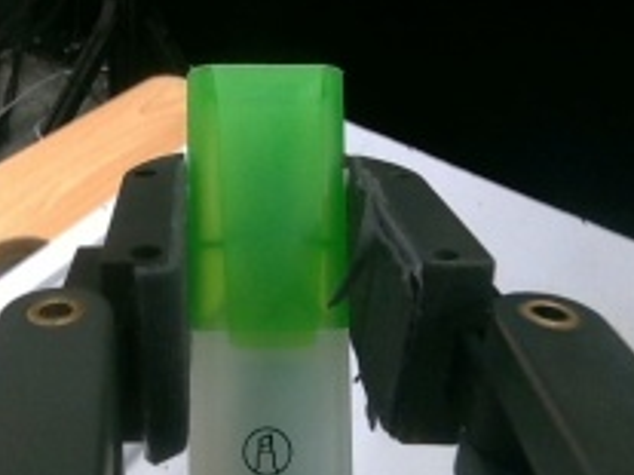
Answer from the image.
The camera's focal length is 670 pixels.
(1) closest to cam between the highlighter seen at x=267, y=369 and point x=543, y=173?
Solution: the highlighter seen at x=267, y=369
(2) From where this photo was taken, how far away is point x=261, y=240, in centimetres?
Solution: roughly 9.0cm
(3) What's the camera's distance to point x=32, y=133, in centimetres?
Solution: roughly 165.3cm
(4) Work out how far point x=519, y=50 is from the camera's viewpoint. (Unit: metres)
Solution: roughly 1.015m
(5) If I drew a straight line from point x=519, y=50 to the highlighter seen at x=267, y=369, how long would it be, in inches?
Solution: roughly 39.8in
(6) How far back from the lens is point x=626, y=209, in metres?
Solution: roughly 1.053m
